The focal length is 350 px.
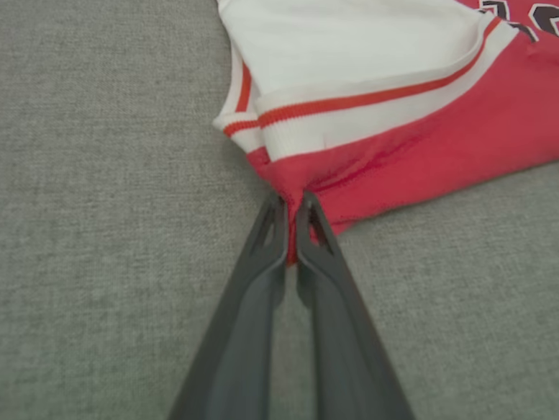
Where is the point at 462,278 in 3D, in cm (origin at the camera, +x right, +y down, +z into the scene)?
(6.1, 2.3, 11.8)

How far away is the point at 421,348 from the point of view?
0.349 ft

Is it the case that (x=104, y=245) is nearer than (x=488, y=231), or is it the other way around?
(x=104, y=245)

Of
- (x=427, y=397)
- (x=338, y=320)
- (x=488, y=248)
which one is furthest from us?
(x=488, y=248)

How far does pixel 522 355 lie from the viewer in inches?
4.36

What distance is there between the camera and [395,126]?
11.9cm

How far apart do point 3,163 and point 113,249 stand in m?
0.049

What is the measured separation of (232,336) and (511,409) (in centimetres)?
9.3

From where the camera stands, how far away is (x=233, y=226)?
0.371 feet

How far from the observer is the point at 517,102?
0.514ft

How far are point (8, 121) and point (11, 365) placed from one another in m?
0.081

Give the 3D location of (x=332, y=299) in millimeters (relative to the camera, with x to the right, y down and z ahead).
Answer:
(11, 18, 74)

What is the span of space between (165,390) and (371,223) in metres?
0.080

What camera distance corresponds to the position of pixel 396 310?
0.360ft

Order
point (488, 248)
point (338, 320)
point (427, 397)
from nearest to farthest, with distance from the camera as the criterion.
1. point (338, 320)
2. point (427, 397)
3. point (488, 248)

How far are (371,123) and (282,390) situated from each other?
8.3 cm

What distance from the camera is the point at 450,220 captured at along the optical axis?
0.128 metres

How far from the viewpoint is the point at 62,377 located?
0.291 feet

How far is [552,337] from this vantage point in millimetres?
115

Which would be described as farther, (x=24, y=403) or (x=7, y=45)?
(x=7, y=45)

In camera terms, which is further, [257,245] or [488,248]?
[488,248]

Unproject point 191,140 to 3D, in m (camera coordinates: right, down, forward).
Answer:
(-0.032, -0.025, 0.126)

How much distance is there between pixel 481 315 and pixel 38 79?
178 mm
